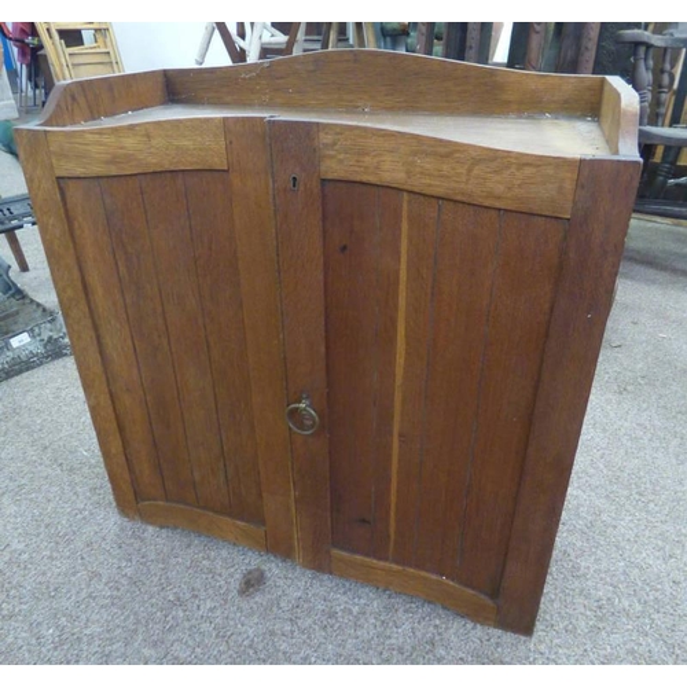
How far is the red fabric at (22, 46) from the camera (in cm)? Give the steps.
Edges: (23, 22), (21, 63)
True size ≈ 35.3 cm
Size in pixels = √((23 - 21)² + (63 - 22)²) = 41 px
Focal length ≈ 570 px
Distance from the camera = focal length · true size / size in pixels = 570 · 35.3 / 41 = 490.8 cm
